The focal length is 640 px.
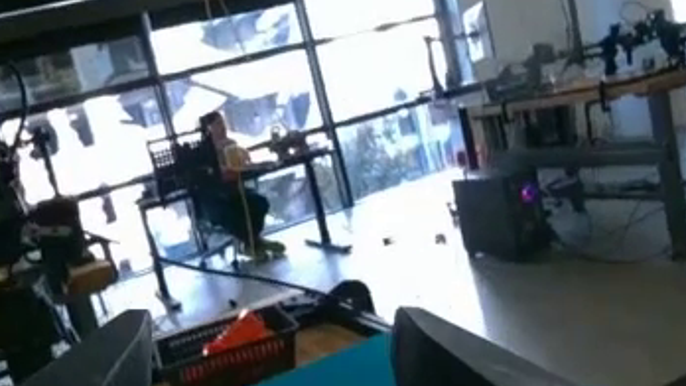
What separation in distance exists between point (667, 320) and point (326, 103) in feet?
9.255

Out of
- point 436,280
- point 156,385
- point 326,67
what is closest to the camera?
point 156,385

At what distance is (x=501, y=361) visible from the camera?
8.7 cm

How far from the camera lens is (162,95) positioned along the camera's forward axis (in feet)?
14.664

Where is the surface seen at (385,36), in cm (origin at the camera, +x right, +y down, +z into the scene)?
(28.6, -115.7, 499.4)

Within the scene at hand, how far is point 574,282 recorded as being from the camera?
3312 mm

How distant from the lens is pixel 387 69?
5009 mm

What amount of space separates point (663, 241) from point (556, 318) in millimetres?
1067

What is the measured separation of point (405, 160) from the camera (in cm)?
504.2

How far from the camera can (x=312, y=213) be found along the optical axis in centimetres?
481.9

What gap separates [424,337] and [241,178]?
4549 millimetres

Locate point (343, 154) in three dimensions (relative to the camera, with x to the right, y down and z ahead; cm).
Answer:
(-1.4, -28.1, 490.1)

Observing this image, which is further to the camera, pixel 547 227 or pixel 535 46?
pixel 535 46

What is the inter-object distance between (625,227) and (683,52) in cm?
98.9

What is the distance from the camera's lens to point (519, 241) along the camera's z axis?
12.782 feet

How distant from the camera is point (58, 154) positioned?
420.5 centimetres

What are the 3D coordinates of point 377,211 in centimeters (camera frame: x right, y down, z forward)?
(23.5, 14.6, 494.6)

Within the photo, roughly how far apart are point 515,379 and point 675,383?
2.426m

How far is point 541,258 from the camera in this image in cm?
377.3

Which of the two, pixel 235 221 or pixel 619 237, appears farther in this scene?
pixel 235 221

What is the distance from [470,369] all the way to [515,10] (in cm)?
486.2

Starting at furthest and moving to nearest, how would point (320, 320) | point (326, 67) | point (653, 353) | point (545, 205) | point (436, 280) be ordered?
1. point (326, 67)
2. point (545, 205)
3. point (436, 280)
4. point (653, 353)
5. point (320, 320)

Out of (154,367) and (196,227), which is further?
(196,227)
